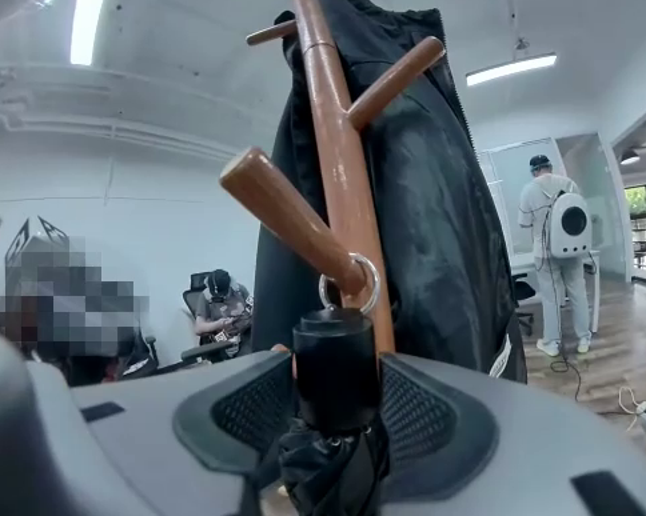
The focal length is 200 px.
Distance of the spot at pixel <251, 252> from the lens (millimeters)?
About 3091 millimeters.
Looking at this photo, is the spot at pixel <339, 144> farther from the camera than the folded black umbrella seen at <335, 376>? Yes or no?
Yes.
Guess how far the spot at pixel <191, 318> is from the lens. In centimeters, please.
About 226.9 centimeters.
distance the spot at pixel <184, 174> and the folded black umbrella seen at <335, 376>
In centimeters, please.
About 319.4 centimeters.
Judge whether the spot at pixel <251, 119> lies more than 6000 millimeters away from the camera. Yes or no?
No.
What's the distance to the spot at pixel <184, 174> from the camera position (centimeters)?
About 236.5 centimeters.
